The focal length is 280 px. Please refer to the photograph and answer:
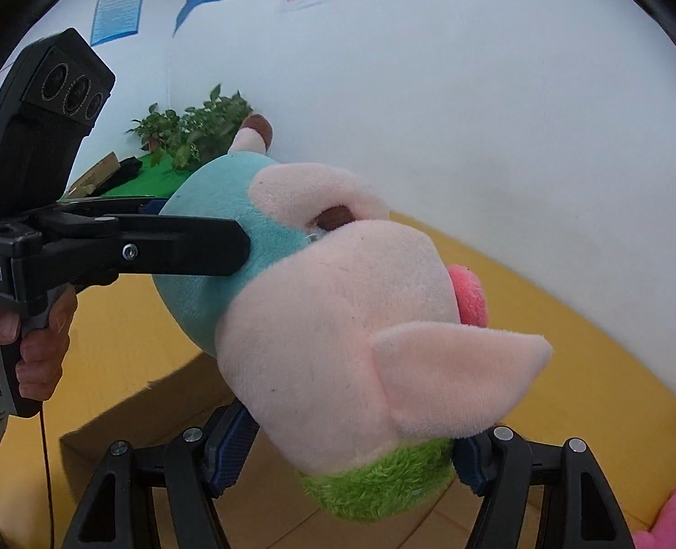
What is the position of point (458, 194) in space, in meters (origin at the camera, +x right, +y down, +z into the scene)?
(0.315, -0.218, 0.676)

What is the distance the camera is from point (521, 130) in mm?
481

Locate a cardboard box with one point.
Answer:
(132,418)

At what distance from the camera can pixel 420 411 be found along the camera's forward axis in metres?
0.064

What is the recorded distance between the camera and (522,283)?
1.783ft

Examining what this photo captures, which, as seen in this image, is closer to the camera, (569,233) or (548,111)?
(548,111)

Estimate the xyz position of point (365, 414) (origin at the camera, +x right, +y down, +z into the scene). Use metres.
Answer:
(0.007, 0.037, 0.068)

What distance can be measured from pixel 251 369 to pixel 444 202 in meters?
0.751

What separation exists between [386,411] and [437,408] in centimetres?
1.4

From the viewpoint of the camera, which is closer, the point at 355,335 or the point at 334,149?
the point at 355,335

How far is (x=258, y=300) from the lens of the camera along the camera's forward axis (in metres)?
0.080

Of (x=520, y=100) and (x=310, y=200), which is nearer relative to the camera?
(x=310, y=200)

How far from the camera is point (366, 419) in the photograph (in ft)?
0.221

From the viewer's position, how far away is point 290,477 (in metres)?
0.226

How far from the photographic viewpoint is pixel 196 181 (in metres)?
0.113

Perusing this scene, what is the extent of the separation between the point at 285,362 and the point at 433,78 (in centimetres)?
77.3

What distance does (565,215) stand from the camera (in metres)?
0.485

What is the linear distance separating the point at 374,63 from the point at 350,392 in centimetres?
87.8
